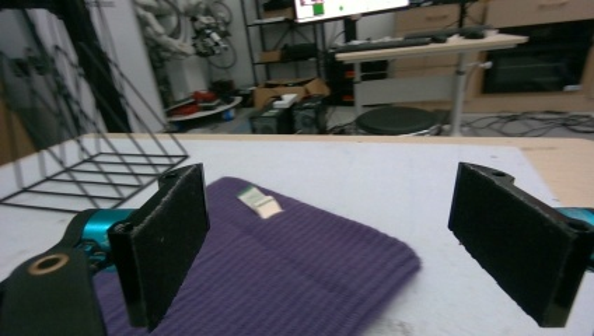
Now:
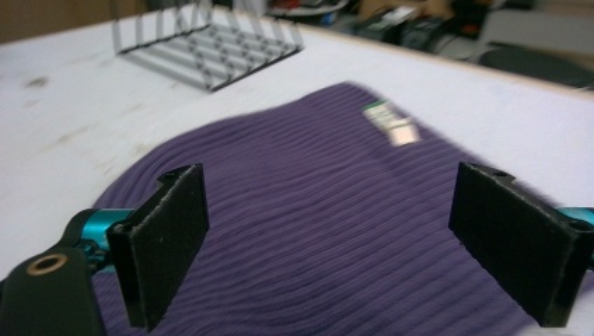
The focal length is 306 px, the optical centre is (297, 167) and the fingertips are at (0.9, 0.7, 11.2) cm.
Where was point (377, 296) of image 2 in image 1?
out of view
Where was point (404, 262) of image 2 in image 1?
[271, 313]
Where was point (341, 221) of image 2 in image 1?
[220, 297]
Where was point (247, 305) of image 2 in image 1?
out of view
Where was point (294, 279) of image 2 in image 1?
out of view
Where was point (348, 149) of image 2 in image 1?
[225, 233]
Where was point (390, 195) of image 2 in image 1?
[260, 261]
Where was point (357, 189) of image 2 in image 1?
[233, 265]
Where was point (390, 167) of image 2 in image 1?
[260, 238]
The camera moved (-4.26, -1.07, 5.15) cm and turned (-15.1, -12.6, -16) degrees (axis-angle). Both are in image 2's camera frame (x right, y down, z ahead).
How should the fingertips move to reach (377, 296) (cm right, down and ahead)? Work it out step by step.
Same point in image 1: out of view, so can't triangulate
Depth by eye ≈ 14.2 cm
Right of the camera = (x - centre x) * depth / focal length = (377 - 297) * 14.2 / 306 = 3.7 cm
Down from the camera = (y - centre y) * depth / focal length = (296 - 167) * 14.2 / 306 = 6.0 cm
From the fingertips = (right, down, depth) - fingertips = (3.7, 6.0, 14.2) - (0.9, 0.7, 11.2) = (2.8, 5.3, 3.0) cm
Would closing now pinch that exact spot? no
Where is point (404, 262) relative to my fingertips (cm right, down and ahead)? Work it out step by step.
Same point in image 1: (271, 313)
Lens distortion: small
With the camera's turn undone = (271, 313) rotated by (15.1, 12.6, 16) degrees = (312, 221)
Shift in x = 312 - 404 = -92 px
Pixels from centre = 312 - 297 = 15 px
Depth = (focal length * move right - pixels from centre * move ahead) / shift = (306 * (-4.26) - 15 * 5.15) / (-92) = (-1303.56 - 77.25) / (-92) = -1380.81 / (-92) = 15.0 cm
Right of the camera = (x - centre x) * depth / focal length = (404 - 297) * 15.0 / 306 = 5.2 cm
Down from the camera = (y - centre y) * depth / focal length = (262 - 167) * 15.0 / 306 = 4.7 cm
From the fingertips = (right, down, depth) - fingertips = (5.2, 4.7, 15.0) - (0.9, 0.7, 11.2) = (4.3, 4.0, 3.8) cm
Would closing now pinch that exact spot? no
